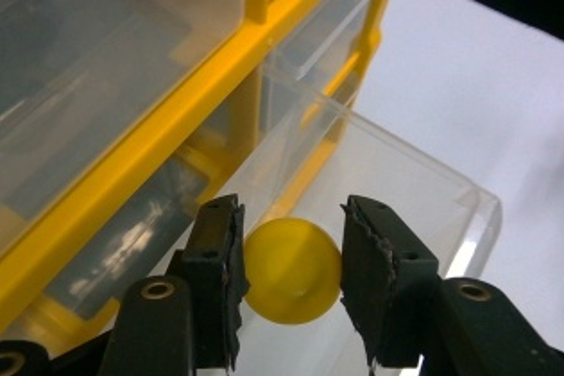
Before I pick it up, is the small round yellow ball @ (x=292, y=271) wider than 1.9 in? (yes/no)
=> No
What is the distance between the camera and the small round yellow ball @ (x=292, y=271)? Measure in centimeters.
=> 8.6
